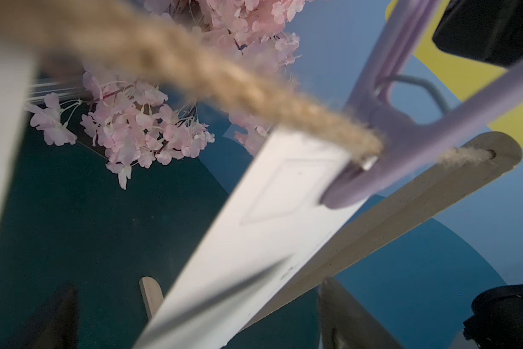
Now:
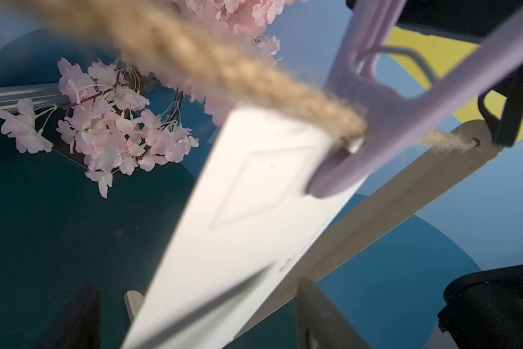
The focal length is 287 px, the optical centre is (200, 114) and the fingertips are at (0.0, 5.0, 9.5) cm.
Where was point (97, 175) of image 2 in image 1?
[117, 167]
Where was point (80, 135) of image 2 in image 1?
[102, 129]
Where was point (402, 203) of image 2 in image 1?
[413, 210]
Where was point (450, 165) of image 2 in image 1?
[462, 177]
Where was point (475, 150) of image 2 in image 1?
[488, 163]
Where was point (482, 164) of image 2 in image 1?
[497, 176]
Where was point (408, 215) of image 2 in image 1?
[420, 221]
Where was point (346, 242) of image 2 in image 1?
[357, 244]
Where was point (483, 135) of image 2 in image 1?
[500, 147]
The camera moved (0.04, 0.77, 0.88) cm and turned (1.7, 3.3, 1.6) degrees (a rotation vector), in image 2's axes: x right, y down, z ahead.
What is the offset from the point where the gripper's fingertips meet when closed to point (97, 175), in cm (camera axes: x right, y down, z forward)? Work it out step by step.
In image 1: (117, 167)
Lens distortion: small
Corrected for the turn = (117, 167) rotated by (-1.7, -3.3, -1.6) degrees = (100, 180)
Parallax in y = 180 - 175 = 5 px, too small to triangulate
Depth: about 33.5 cm
Right of the camera: about -12.0 cm
Down from the camera: about 6.6 cm
From the fingertips = (right, down, depth) - fingertips = (-12.0, 6.6, 33.5) - (0.0, 5.0, 9.5) = (-12.0, 1.6, 24.0) cm
If I closed now, would that point be between the fingertips? no
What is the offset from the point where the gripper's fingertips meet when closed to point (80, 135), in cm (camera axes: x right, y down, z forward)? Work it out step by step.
In image 1: (102, 129)
Lens distortion: small
Corrected for the turn = (102, 129) rotated by (-1.7, -3.3, -1.6) degrees = (84, 141)
Parallax in y = 141 - 135 = 6 px, too small to triangulate
Depth: about 31.7 cm
Right of the camera: about -13.3 cm
Down from the camera: about 2.1 cm
From the fingertips = (right, down, depth) - fingertips = (-13.3, 2.1, 31.7) - (0.0, 5.0, 9.5) = (-13.3, -2.9, 22.2) cm
If I closed now, would that point be between the fingertips? no
